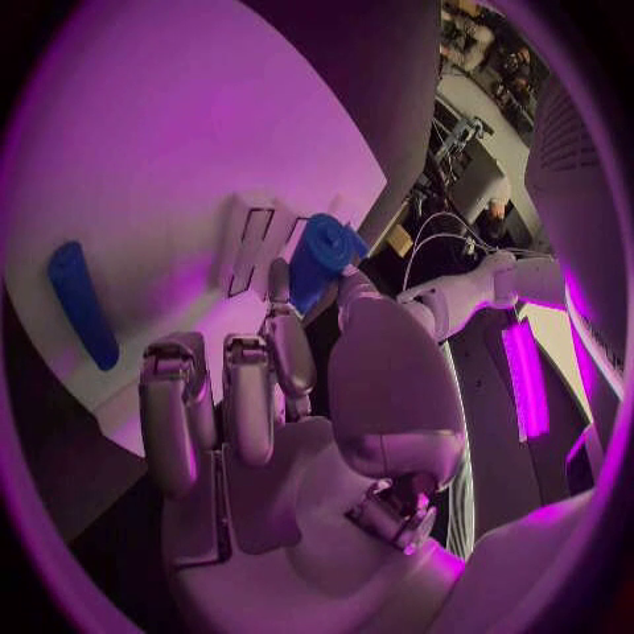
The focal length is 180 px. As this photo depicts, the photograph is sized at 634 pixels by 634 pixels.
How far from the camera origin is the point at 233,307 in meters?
0.147

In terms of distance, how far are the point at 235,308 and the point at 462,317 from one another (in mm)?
437

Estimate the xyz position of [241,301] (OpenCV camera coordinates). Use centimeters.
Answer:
(-6.4, -1.0, 15.3)

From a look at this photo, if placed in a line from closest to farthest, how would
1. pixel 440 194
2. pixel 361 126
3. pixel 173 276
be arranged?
pixel 173 276 → pixel 361 126 → pixel 440 194

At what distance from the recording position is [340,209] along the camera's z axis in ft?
0.616

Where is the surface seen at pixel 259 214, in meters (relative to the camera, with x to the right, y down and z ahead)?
(-0.028, -0.043, 0.086)

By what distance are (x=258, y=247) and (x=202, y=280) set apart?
0.129 ft

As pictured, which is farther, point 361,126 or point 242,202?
point 361,126

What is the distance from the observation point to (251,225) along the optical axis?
0.283 feet

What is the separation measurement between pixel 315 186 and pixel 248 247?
70 mm

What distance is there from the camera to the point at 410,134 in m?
0.192

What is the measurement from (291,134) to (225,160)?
40mm

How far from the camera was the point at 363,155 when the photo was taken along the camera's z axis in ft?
0.481

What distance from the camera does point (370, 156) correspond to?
0.158 meters

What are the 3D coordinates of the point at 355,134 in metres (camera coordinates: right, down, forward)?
(0.036, -0.120, 0.115)

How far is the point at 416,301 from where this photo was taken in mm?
325

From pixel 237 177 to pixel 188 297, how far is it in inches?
2.57

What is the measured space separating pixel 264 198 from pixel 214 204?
3.3 cm

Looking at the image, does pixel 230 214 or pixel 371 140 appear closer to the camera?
pixel 230 214

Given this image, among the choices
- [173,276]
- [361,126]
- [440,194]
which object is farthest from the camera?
[440,194]

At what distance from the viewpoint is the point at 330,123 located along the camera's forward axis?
9.1 cm

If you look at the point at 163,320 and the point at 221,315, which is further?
the point at 221,315

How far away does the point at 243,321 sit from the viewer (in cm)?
18.2
